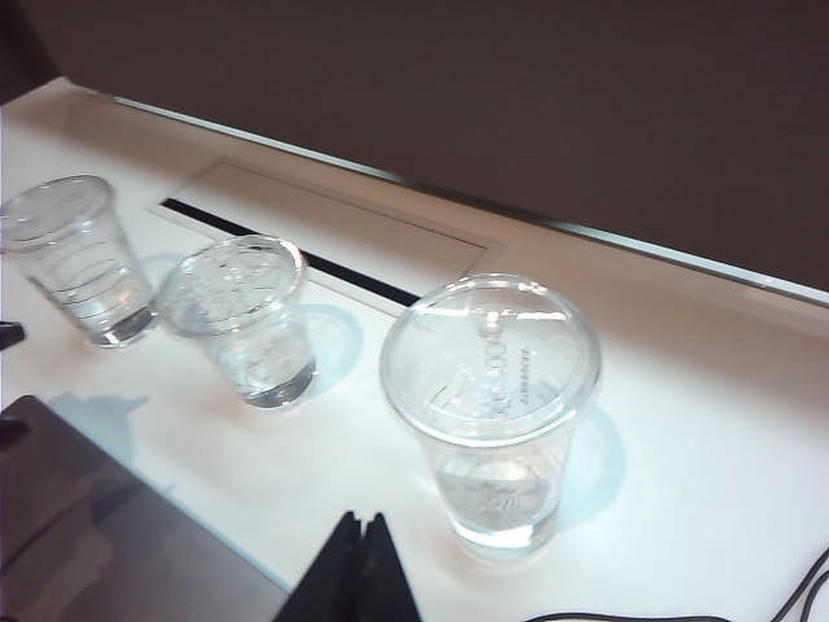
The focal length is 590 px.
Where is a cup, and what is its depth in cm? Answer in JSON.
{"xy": [490, 363], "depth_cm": 25.3}
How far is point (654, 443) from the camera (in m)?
0.375
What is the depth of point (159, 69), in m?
0.726
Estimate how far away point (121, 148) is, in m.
0.783
